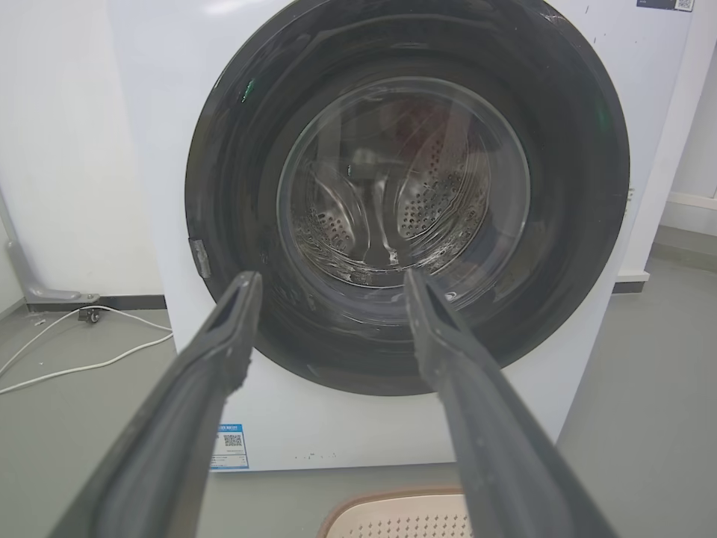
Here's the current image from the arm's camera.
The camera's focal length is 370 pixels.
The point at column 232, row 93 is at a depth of 341 millimeters.
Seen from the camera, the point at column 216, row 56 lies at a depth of 351 millimeters.
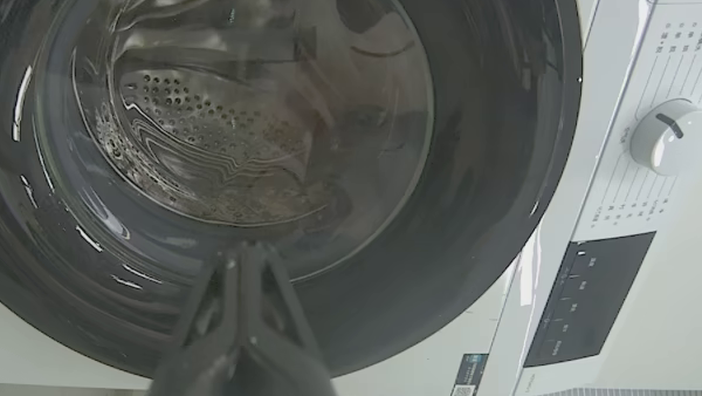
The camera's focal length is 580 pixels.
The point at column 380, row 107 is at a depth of 474 millimeters.
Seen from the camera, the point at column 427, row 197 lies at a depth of 471 millimeters.
